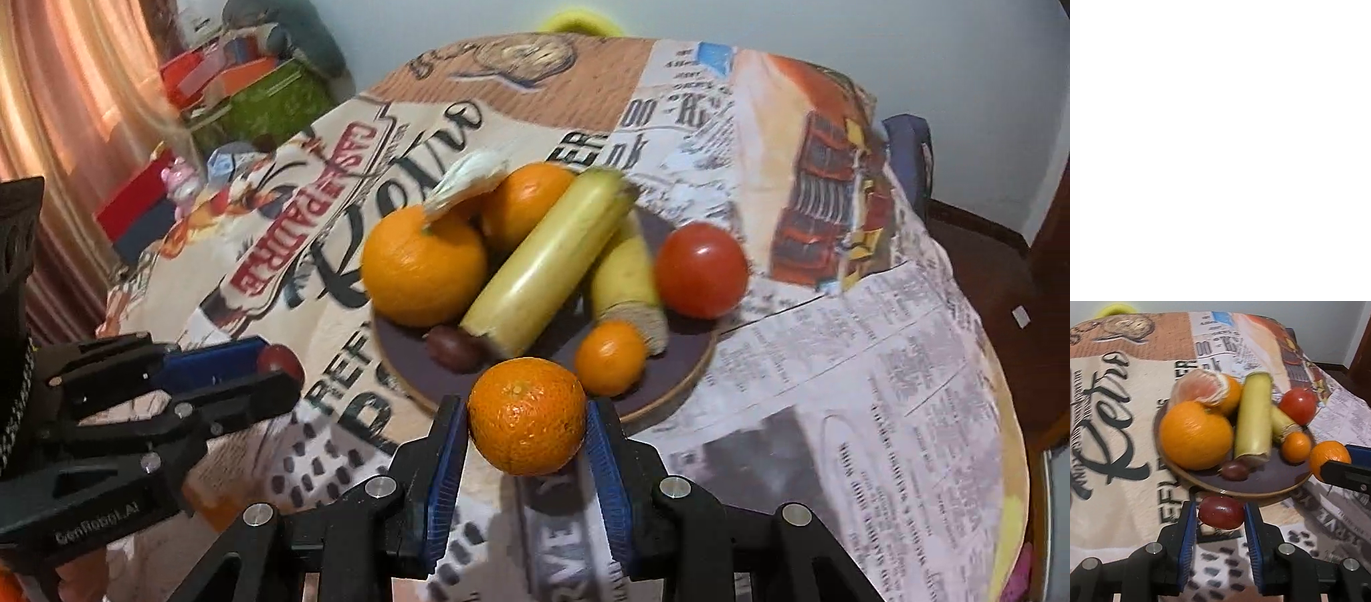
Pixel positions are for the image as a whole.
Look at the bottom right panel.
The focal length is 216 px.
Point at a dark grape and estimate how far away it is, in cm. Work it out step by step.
Position in the image: (1235, 470)
Edge pixels: (1219, 470), (1249, 470)
Size in the image = 1249 - 1219 = 30 px
Actual size ≈ 2.8 cm
Distance from the camera = focal length · actual size / size in the image = 216 · 2.8 / 30 = 20.2 cm
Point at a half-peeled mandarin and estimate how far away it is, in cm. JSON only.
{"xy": [1207, 392], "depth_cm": 18.6}
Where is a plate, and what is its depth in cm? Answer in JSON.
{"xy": [1256, 488], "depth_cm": 19.4}
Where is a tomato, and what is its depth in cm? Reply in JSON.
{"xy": [1299, 406], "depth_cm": 25.2}
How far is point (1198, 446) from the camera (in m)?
0.177
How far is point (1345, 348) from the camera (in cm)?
175.7
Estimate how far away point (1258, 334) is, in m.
0.450
